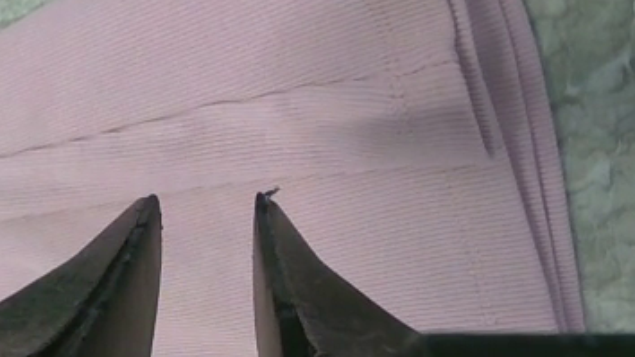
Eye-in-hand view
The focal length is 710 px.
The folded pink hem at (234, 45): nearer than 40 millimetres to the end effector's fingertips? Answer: No.
